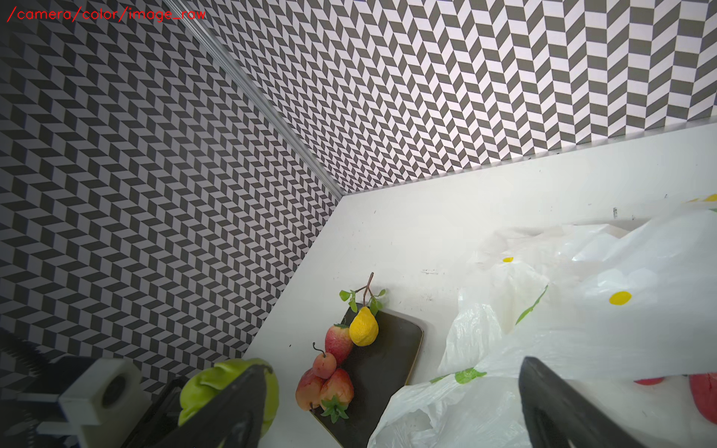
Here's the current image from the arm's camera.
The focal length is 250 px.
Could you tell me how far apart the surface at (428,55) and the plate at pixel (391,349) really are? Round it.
Just about 0.50 m.
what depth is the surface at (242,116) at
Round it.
About 0.73 m from the camera.
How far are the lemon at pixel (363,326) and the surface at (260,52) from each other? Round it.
They're about 0.66 m apart.
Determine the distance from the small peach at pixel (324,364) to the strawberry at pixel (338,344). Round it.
Estimated: 0.04 m.
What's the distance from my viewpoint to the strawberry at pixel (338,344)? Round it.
0.43 m, roughly.
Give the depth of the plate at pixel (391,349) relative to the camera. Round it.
Close to 0.41 m.
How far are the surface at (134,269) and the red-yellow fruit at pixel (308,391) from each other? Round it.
Roughly 0.49 m.
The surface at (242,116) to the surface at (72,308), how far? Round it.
~0.56 m
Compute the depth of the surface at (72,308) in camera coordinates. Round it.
I'd estimate 0.50 m.
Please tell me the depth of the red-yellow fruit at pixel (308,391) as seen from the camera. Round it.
It's 0.40 m away.
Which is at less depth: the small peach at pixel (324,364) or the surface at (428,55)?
That would be the small peach at pixel (324,364).
